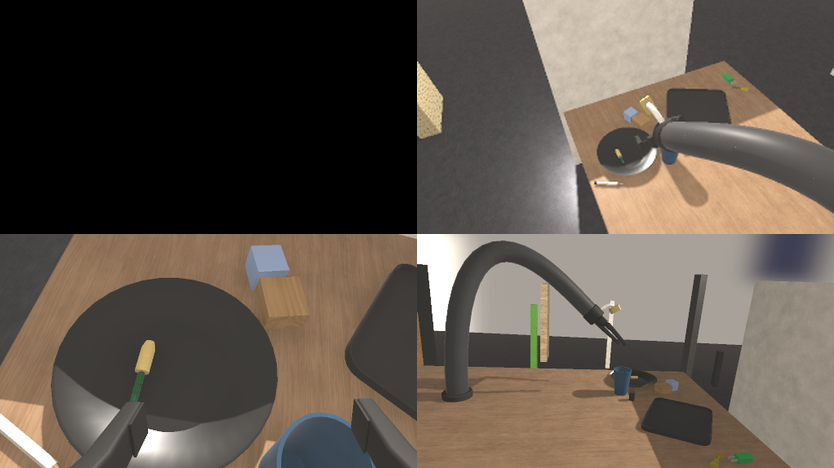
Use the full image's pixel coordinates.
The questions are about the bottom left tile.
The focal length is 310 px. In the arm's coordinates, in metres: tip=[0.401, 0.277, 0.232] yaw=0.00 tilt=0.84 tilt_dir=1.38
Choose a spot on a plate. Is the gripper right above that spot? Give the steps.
Plate: at (184, 384)
Where the gripper would land if lowered vertically: (210, 458)
Offset right in the image: about -0.028 m
Offset up in the image: about 0.069 m
Image right, in the arm's axes = (cos(yaw), sin(yaw)) = (cos(0.00), sin(0.00)) = (1.000, 0.000)
Image up, in the arm's axes = (-sin(yaw), cos(yaw)) = (0.000, 1.000)
Move = offset right * image right + offset up * image up = -0.028 * (1.000, 0.000) + 0.069 * (0.000, 1.000) = (-0.028, 0.069) m
New position = tip + move = (0.401, 0.277) + (-0.028, 0.069) = (0.373, 0.346) m
Length of the move = sqrt((-0.028)^2 + 0.069^2) = 0.074 m
Lined up (within 0.02 m)? 0.074 >= 0.02, so no
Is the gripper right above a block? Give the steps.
Block: at (281, 302)
Where the gripper would land if lowered vertically: (210, 458)
Offset right in the image: about 0.070 m
Offset up in the image: about 0.160 m
Image right, in the arm's axes = (cos(yaw), sin(yaw)) = (cos(0.00), sin(0.00)) = (1.000, 0.000)
Image up, in the arm's axes = (-sin(yaw), cos(yaw)) = (0.000, 1.000)
Move = offset right * image right + offset up * image up = 0.070 * (1.000, 0.000) + 0.160 * (0.000, 1.000) = (0.070, 0.160) m
New position = tip + move = (0.401, 0.277) + (0.070, 0.160) = (0.471, 0.437) m
Length of the move = sqrt(0.070^2 + 0.160^2) = 0.175 m
Lined up (within 0.02 m)? 0.175 >= 0.02, so no
